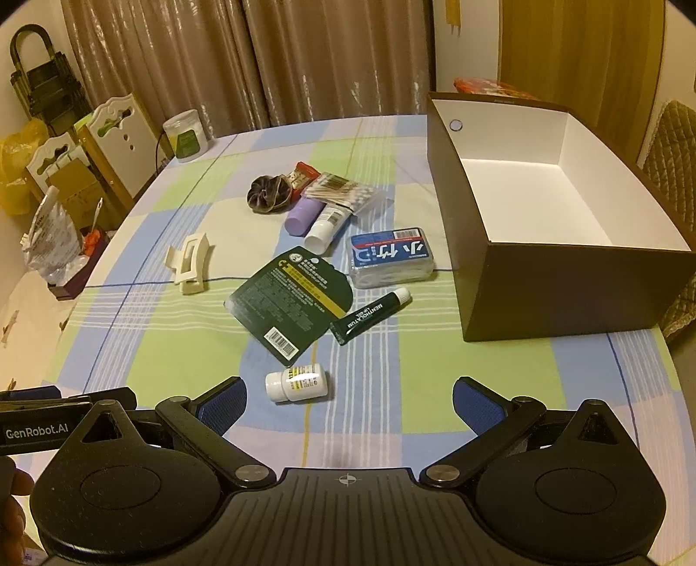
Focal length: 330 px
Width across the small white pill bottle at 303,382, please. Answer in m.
0.027 m
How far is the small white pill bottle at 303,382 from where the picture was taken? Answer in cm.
24.9 cm
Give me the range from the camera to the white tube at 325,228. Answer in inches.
14.3 in
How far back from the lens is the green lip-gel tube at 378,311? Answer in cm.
30.1 cm
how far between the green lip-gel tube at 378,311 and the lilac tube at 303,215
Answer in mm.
164 mm
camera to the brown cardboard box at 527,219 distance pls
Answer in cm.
36.7 cm
